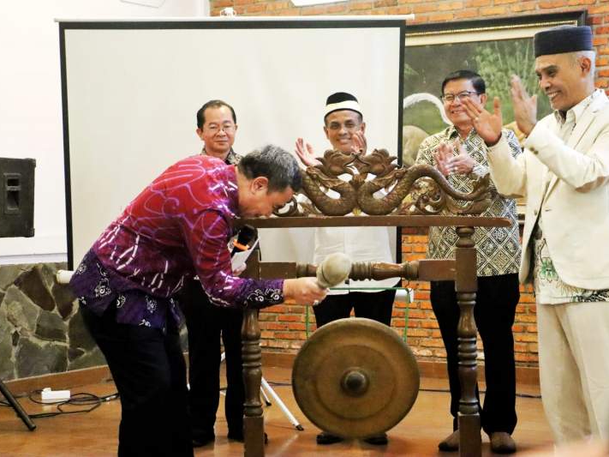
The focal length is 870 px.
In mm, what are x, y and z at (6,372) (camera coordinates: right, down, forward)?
(-1733, 837, 5059)

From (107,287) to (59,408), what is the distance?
2646mm

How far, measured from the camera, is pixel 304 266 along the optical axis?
282 centimetres

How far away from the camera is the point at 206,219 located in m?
2.27

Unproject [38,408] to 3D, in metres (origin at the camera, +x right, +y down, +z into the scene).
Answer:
(-1.48, 1.00, 4.84)

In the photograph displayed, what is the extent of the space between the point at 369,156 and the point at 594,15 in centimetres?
293

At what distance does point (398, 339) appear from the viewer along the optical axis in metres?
2.79

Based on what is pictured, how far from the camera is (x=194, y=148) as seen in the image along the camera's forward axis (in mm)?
4312

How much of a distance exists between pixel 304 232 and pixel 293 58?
2.92 ft

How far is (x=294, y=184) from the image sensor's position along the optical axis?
241cm

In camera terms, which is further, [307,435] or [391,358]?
[307,435]

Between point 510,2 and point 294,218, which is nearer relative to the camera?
point 294,218

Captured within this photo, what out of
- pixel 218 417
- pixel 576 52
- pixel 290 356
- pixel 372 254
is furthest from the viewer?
pixel 290 356

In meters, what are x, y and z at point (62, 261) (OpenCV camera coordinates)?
(-1.50, 0.20, 5.39)

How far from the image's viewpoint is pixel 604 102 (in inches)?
106

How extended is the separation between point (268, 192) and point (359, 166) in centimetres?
54

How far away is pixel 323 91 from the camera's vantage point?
13.9 feet

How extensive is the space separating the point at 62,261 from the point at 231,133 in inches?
81.0

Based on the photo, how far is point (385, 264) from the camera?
271 cm

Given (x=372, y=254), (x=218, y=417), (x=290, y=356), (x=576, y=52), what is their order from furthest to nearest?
1. (x=290, y=356)
2. (x=218, y=417)
3. (x=372, y=254)
4. (x=576, y=52)

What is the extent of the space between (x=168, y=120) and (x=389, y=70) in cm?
112

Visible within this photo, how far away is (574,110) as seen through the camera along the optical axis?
2.72m
